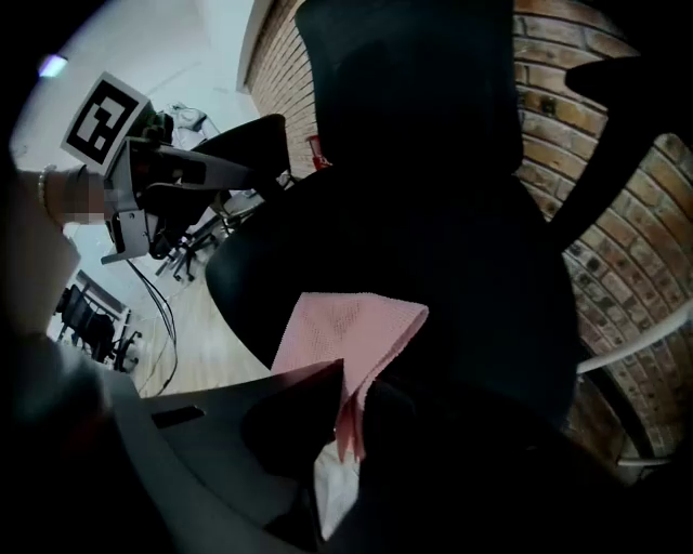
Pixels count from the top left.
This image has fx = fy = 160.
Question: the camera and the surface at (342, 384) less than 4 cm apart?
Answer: No

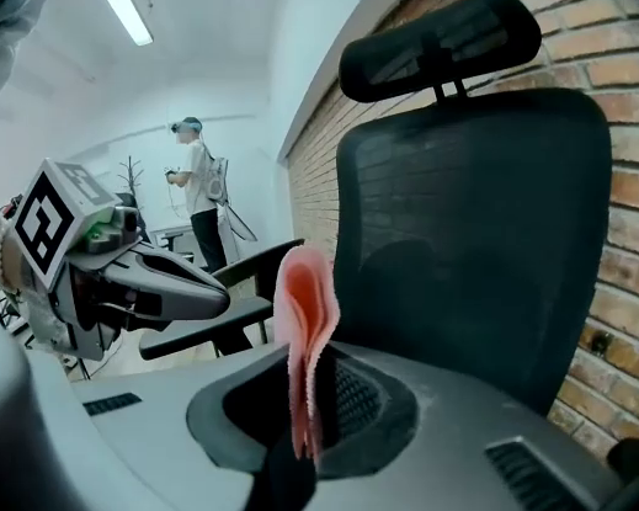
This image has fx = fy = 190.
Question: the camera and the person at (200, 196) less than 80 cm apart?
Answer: No

